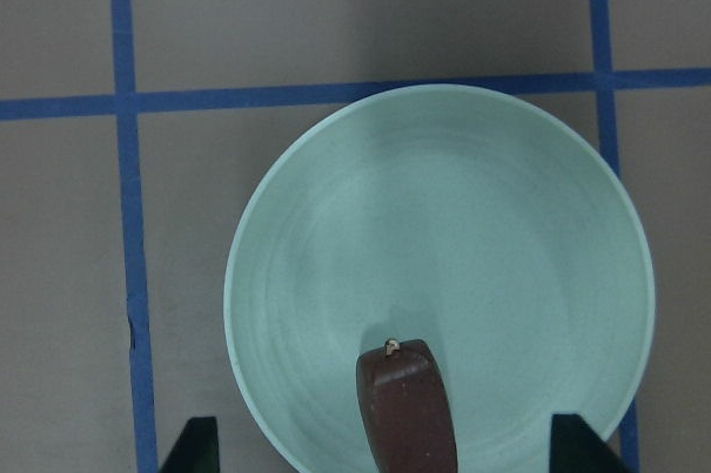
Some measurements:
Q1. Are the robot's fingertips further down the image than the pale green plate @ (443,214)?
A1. Yes.

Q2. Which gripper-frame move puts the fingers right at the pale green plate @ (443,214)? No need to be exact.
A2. 40 mm right, 55 mm up and 116 mm forward to get there.

